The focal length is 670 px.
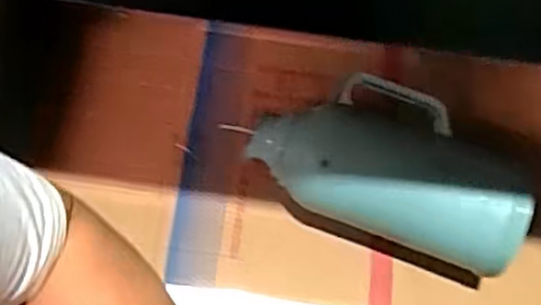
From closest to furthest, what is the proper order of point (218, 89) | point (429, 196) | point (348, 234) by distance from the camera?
1. point (429, 196)
2. point (348, 234)
3. point (218, 89)

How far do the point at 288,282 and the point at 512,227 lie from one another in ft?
0.994

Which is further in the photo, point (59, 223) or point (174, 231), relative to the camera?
point (174, 231)

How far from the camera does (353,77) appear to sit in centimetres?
91.8

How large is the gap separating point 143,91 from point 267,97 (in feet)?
0.646

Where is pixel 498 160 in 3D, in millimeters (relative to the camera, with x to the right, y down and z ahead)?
(293, 9, 870)

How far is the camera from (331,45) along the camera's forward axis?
1048 mm

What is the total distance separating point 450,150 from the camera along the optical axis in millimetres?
886

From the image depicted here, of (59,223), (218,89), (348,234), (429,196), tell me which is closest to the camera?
(59,223)

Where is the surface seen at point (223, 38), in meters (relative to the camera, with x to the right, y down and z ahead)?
(-0.073, -0.178, 1.028)

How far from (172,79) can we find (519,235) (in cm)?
54.9

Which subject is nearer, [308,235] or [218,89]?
[308,235]

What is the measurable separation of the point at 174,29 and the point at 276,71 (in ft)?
0.549

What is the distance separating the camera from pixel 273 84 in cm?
103.4

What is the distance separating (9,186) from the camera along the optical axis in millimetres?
364

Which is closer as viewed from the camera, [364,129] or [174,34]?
[364,129]

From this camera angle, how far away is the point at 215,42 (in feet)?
3.376

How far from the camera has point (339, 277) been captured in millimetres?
944

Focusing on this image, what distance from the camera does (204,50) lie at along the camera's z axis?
3.370ft

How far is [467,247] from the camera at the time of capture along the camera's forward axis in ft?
2.794

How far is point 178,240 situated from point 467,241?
0.382m

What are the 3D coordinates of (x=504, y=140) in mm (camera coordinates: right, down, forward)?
(311, -18, 898)

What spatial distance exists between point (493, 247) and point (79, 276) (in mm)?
584
